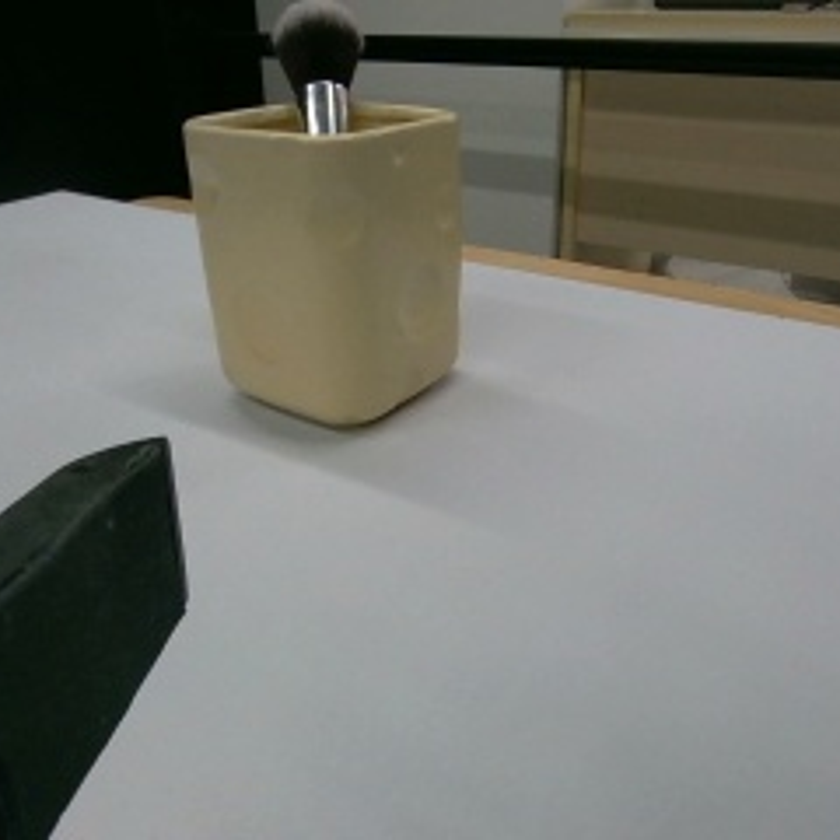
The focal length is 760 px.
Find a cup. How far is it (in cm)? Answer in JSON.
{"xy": [330, 211], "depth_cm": 24.7}
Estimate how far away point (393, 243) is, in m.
0.266
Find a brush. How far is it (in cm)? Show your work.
Position in the image: (330, 43)
Opposite edges: (285, 68), (355, 68)
Size in pixels = 355 - 285 = 70 px
Real size ≈ 2.7 cm
Distance = focal length × real size / size in pixels = 760 × 2.7 / 70 = 29.3 cm
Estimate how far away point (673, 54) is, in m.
1.026
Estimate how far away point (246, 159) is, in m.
0.251
